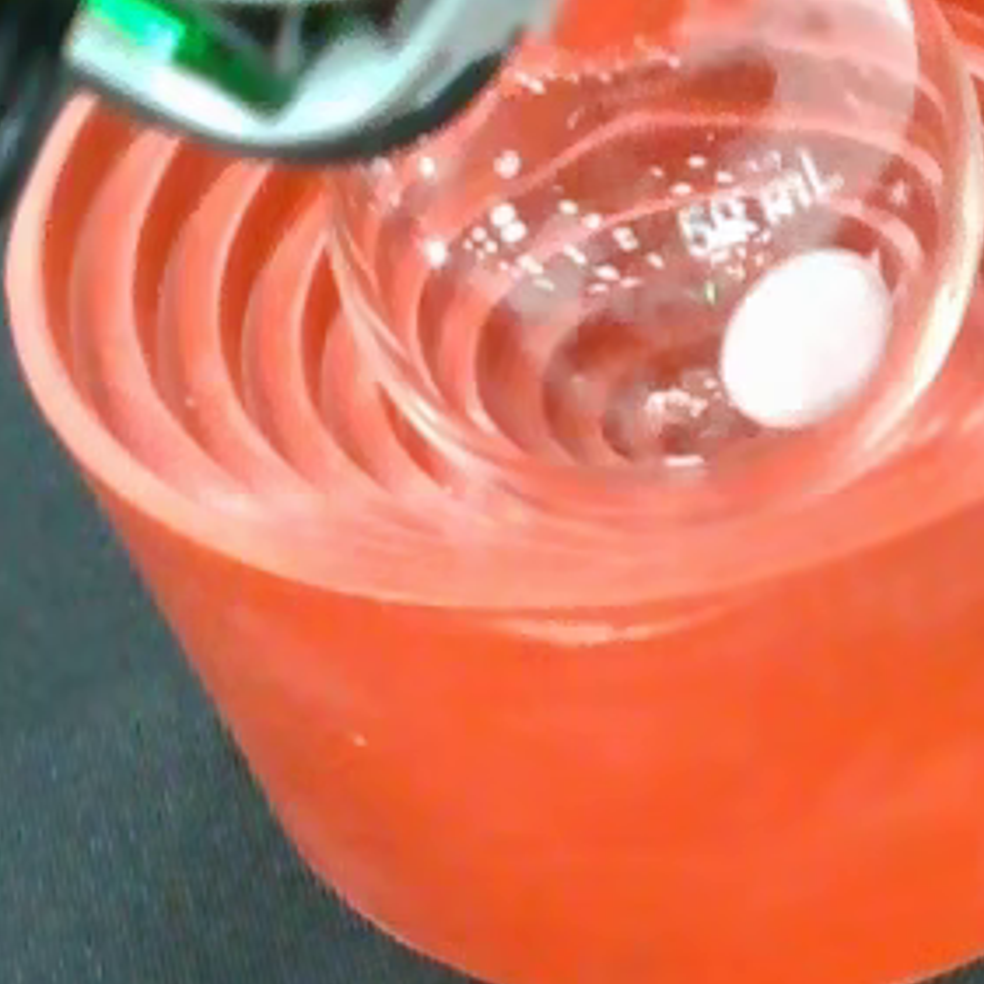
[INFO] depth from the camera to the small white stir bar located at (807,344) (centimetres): 14
